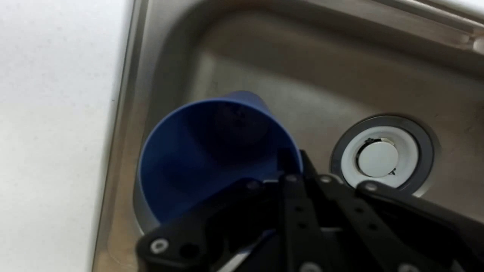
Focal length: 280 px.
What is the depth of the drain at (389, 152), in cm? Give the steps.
True size ~ 18.8 cm
Edges: (335, 147), (433, 157)
Size in the image = sqrt((433 - 335)**2 + (157 - 147)**2) = 99 px
Distance = focal length * true size / size in the image = 280 * 18.8 / 99 = 53.2 cm
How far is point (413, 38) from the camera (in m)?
0.288
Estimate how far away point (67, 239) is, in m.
0.352
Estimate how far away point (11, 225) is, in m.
0.348
